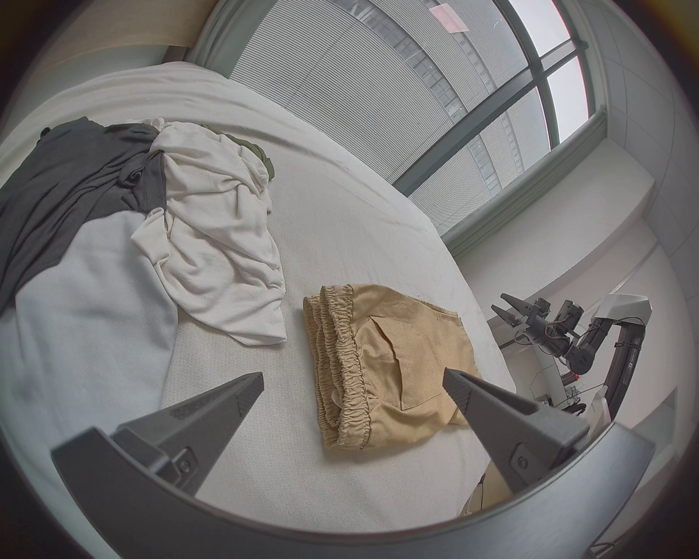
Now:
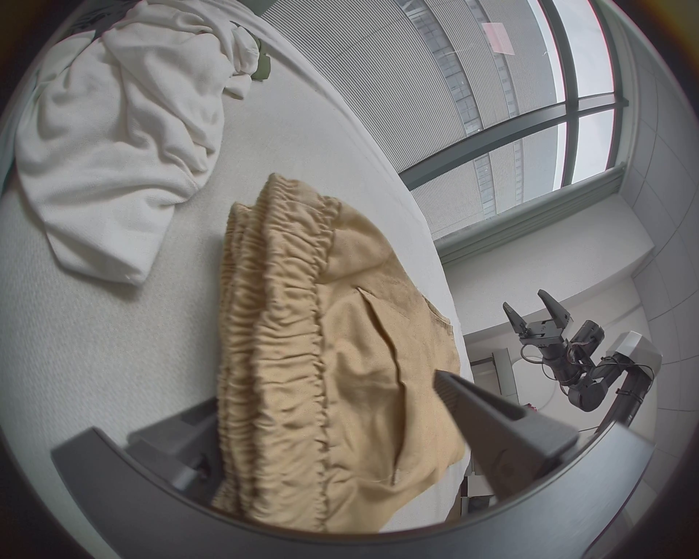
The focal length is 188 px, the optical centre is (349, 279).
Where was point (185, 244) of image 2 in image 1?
[289, 319]
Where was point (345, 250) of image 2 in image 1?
[358, 306]
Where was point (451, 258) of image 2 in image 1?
[463, 247]
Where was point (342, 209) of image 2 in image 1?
[353, 290]
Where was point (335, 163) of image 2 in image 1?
[339, 224]
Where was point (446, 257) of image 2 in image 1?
[458, 247]
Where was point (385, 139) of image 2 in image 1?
[374, 155]
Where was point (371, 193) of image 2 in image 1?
[370, 233]
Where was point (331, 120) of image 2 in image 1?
[325, 179]
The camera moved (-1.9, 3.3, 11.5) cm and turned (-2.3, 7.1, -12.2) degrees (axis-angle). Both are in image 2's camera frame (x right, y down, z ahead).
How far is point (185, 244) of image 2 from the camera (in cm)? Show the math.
Match in image 1: (289, 319)
Lens distortion: too large to triangulate
Depth by eye ≈ 6.7 cm
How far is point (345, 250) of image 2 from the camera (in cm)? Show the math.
Match in image 1: (358, 306)
Lens distortion: small
With the camera's turn undone = (358, 306) rotated by (2.3, -7.1, 12.2) degrees = (330, 297)
Shift in y = 297 - 250 = 47 px
Pixels from centre = 297 - 279 = 18 px
Depth = (focal length * move down - pixels from centre * move ahead) / shift = (188 * 3.3 - 18 * 11.5) / 47 = (620.4 - 207) / 47 = 413.4 / 47 = 8.8 cm
